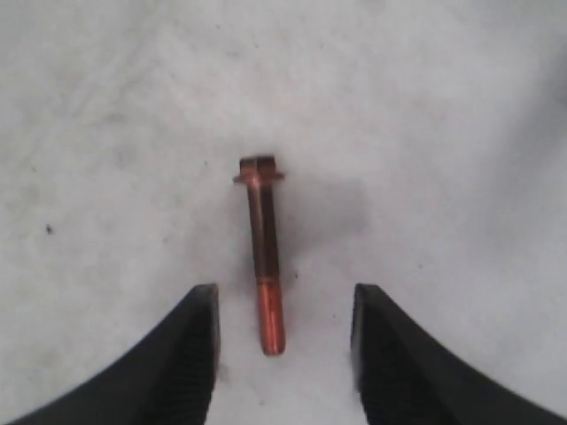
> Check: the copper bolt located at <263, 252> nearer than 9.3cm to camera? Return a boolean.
false
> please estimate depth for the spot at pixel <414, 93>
20.6cm
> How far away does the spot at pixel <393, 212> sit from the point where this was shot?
19.9cm
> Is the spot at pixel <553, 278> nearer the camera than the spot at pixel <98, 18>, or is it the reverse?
the spot at pixel <98, 18>
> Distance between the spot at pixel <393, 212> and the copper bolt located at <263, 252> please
6.4cm
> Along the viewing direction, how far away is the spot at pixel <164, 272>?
17.4cm
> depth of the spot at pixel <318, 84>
19.6cm
